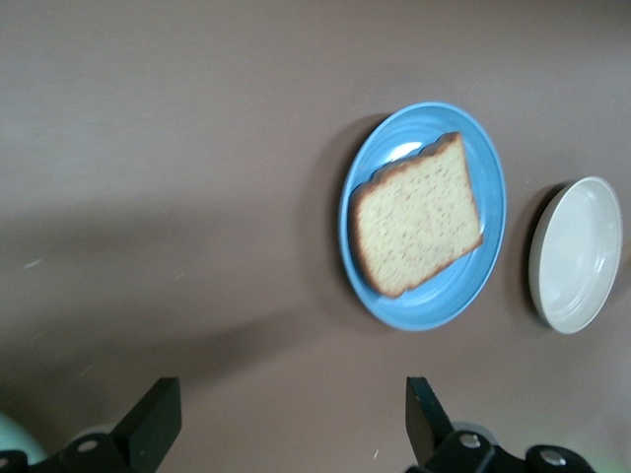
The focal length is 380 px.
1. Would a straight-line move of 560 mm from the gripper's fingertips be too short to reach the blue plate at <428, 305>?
no
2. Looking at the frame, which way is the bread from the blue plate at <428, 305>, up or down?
up
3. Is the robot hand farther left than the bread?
yes
